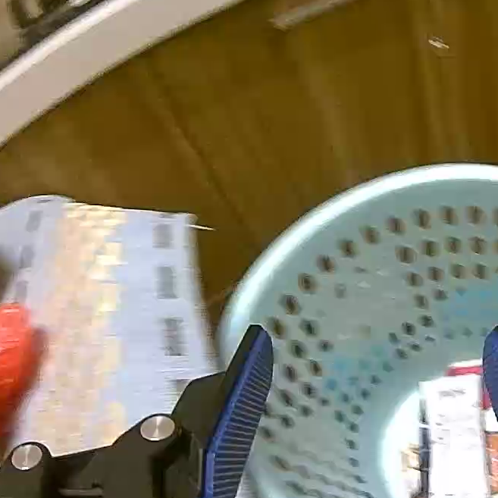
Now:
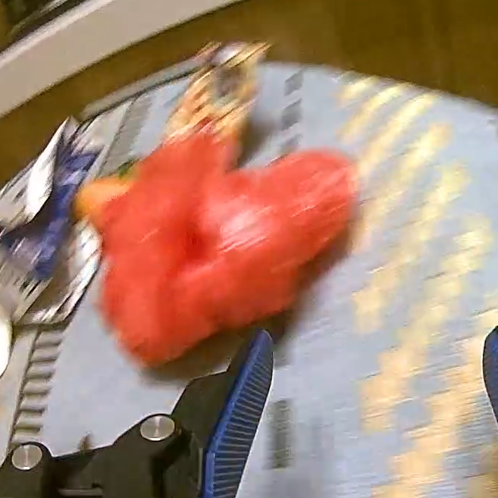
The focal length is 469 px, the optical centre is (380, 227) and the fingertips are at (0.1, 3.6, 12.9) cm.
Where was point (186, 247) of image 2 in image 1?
out of view
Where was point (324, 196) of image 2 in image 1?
[2, 347]
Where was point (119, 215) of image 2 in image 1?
out of view
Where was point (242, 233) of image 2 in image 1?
out of view
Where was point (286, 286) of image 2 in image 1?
out of view
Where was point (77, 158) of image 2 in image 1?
out of view
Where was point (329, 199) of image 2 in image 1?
[6, 348]
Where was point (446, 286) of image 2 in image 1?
[88, 403]
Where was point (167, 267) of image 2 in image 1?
out of view
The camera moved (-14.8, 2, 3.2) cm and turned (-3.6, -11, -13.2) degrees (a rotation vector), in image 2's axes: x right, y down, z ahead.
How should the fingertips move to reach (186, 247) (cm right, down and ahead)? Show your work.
In image 1: out of view, so can't triangulate
Estimated depth ≈ 15.3 cm
Right of the camera ≈ -6.7 cm
Down from the camera ≈ 0.7 cm
Offset = (right, down, depth) - fingertips = (-6.7, 0.7, 15.3) - (0.1, 3.6, 12.9) = (-6.8, -2.9, 2.4) cm
Would closing now pinch that exact spot? no
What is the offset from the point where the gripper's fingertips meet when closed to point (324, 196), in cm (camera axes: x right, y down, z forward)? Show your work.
In image 1: (2, 347)
Lens distortion: too large to triangulate
Estimated depth ≈ 18.8 cm
Right of the camera = (x - centre x) × depth / focal length = (324 - 380) × 18.8 / 469 = -2.2 cm
Down from the camera = (y - centre y) × depth / focal length = (196 - 227) × 18.8 / 469 = -1.2 cm
Offset = (right, down, depth) - fingertips = (-2.2, -1.2, 18.8) - (0.1, 3.6, 12.9) = (-2.3, -4.8, 5.9) cm
Would closing now pinch that exact spot? no
